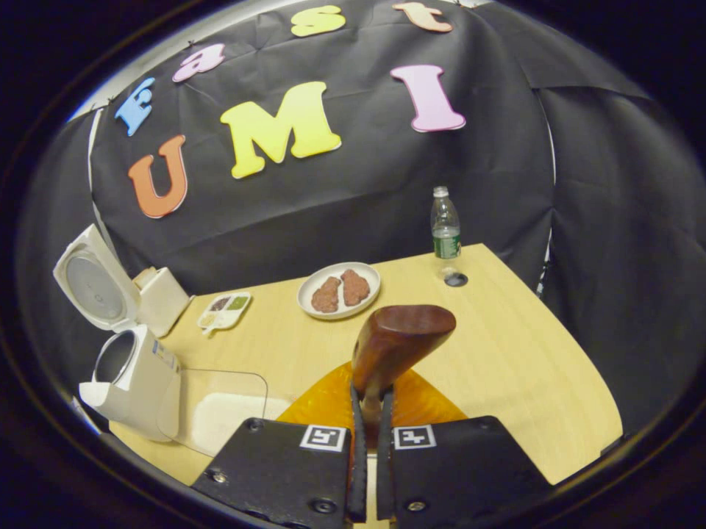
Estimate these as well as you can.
What's the range from the camera to point x=259, y=150? Answer in m. about 0.623 m
What's the range from the camera to point x=265, y=300? Answer in m. about 0.618 m
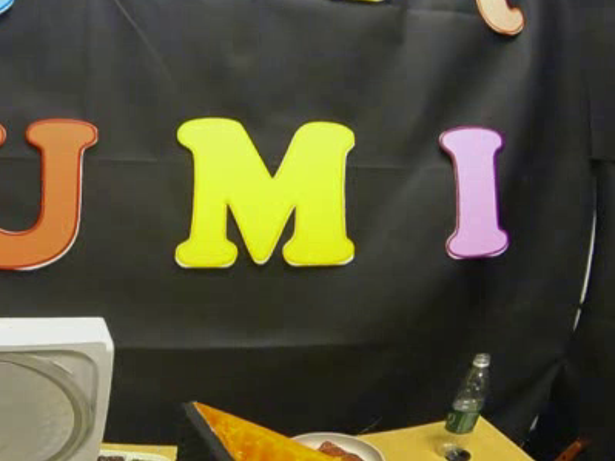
What's the range from the camera to point x=436, y=111? Answer in m. about 0.985 m
What's the range from the camera to point x=227, y=196? Answer in m. about 0.855 m
